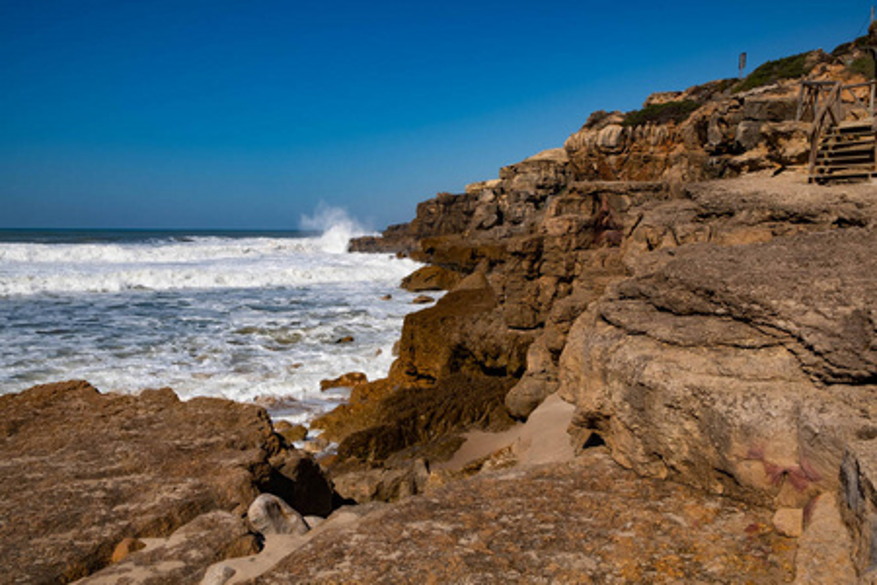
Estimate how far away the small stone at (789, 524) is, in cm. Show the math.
Opposite edges: (772, 522), (803, 522)
True size ≈ 13.8 cm
Apparent size = 803 − 772 = 31 px
Focal length ≈ 560 px
Depth = focal length × true size ÷ apparent size = 560 × 13.8 ÷ 31 = 249.3 cm
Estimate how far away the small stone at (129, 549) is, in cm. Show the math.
Opposite edges: (110, 562), (145, 543)
True size ≈ 23.8 cm
Apparent size = √((145 − 110)² + (562 − 543)²) = 40 px
Depth = focal length × true size ÷ apparent size = 560 × 23.8 ÷ 40 = 333.2 cm
